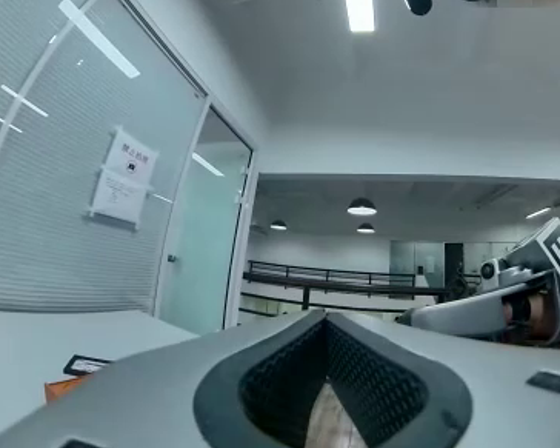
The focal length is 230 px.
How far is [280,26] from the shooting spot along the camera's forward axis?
2086 mm

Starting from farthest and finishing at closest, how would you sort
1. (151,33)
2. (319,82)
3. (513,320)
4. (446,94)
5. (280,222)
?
(280,222) > (319,82) > (446,94) > (151,33) > (513,320)

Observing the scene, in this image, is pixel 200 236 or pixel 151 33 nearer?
pixel 151 33

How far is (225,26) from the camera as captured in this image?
1.75 m

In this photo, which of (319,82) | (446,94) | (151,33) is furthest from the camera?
(319,82)

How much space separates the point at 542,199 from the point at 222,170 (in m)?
7.49

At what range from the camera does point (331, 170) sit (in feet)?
7.94

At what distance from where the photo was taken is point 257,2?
1.82 metres

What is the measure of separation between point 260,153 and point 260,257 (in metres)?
3.78

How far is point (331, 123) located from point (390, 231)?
361.1cm

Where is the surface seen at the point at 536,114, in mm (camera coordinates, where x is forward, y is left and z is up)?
(1587, -3129, 1277)

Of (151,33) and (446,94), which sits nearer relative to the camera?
(151,33)

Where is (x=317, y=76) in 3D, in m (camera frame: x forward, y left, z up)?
(2.732, -0.451, 2.001)

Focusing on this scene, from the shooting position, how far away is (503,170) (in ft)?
5.65

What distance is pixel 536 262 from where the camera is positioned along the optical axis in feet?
0.43

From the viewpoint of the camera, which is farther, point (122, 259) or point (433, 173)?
point (433, 173)

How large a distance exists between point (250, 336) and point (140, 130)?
158.9 centimetres

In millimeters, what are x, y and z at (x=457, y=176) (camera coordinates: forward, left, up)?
(1927, -1829, 458)

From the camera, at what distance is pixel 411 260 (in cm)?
513.0

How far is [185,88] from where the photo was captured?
61.06 inches

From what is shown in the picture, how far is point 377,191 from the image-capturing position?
5.35 metres

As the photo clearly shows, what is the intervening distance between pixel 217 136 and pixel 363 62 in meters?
2.02

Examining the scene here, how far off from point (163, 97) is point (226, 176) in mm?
1037
